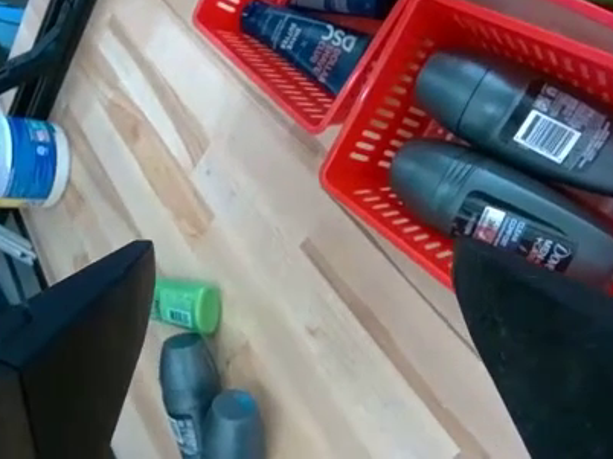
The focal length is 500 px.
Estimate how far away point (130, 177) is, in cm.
50.5
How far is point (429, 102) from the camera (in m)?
0.249
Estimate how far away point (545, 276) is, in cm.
8.4
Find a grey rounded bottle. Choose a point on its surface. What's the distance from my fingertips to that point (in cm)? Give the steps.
Where the fingertips would meet: at (315, 268), depth ≈ 10.9 cm
Grey rounded bottle: at (516, 113), depth ≈ 22.1 cm
Forward = object depth - fingertip depth = 22.1 - 10.9 = 11.2 cm
Right of the fingertips ≈ 10.1 cm
Down from the fingertips ≈ -5.0 cm
Distance = sqrt(forward^2 + right^2 + down^2) = sqrt(11.2^2 + 10.1^2 + (-5.0)^2) = 15.9 cm
